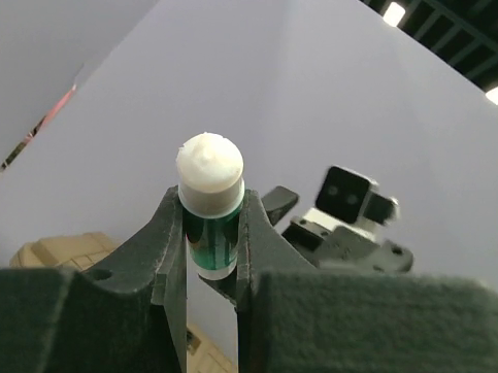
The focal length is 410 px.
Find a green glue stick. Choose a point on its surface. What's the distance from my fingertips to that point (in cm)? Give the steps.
Where the fingertips would meet: at (217, 198), depth ≈ 14.9 cm
Green glue stick: at (209, 162), depth ≈ 10.9 cm
Ahead = object depth − fingertip depth = 10.9 − 14.9 = -4.0 cm
Right of the fingertips ≈ 0.0 cm
Down from the fingertips ≈ -1.5 cm
Straight-line distance = √(ahead² + right² + down²) = √((-4.0)² + 0.0² + (-1.5)²) = 4.3 cm
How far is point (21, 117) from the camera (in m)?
0.87
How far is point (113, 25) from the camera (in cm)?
90.6
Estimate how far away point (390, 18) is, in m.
2.96
